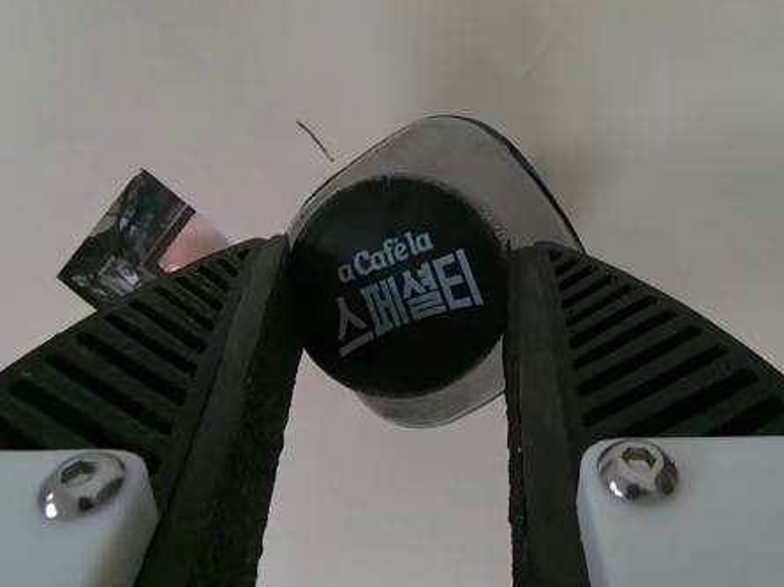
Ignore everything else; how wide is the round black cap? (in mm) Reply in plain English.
About 35 millimeters.
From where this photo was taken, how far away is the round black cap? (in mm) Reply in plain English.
Its depth is about 111 millimeters.
